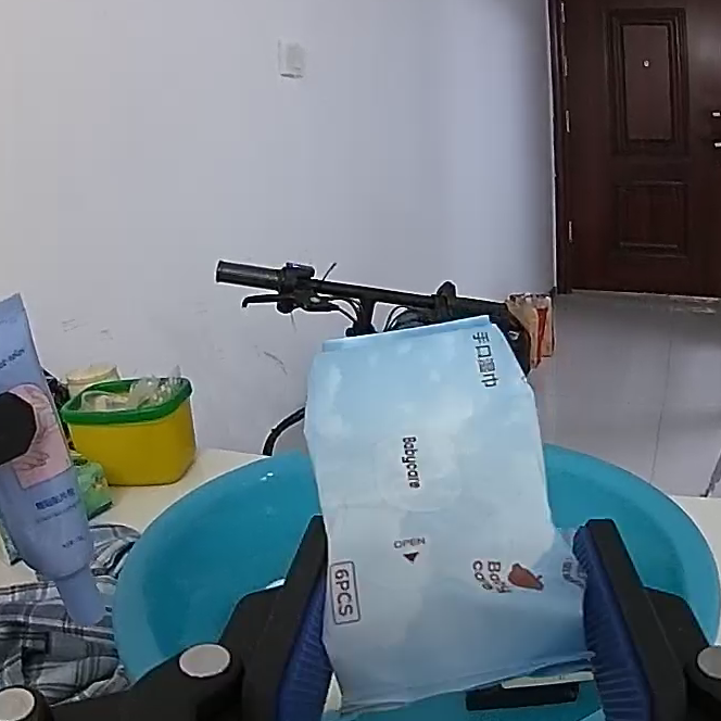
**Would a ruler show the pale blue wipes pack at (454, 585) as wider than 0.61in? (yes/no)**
yes

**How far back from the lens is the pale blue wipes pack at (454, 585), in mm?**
100mm

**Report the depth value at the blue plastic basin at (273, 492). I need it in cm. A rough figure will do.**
48cm

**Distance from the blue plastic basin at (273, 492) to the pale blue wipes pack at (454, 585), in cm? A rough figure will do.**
41cm

